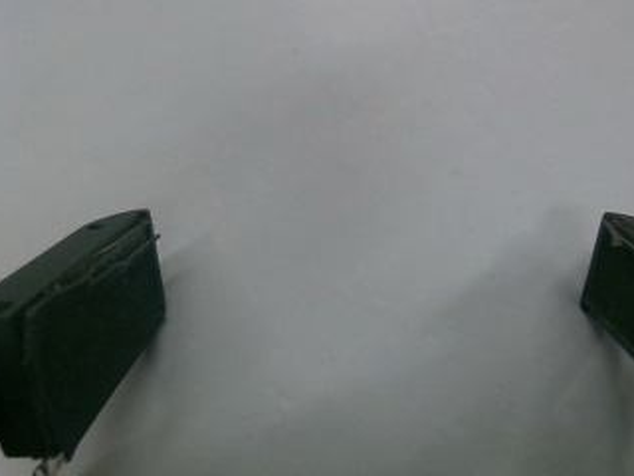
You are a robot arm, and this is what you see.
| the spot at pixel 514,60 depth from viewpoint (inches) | 4.8 |
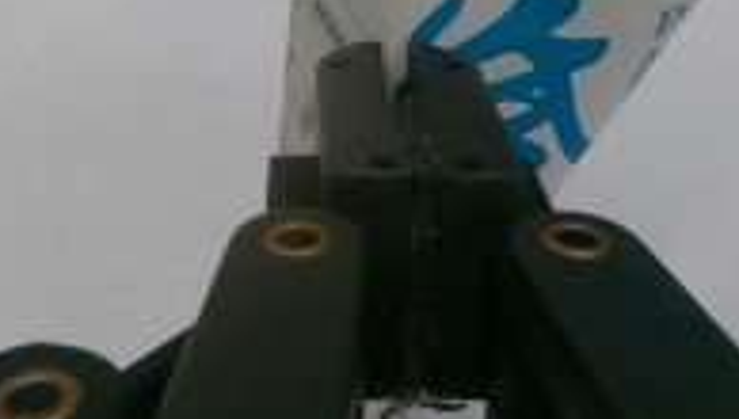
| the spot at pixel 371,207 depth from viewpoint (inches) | 3.4 |
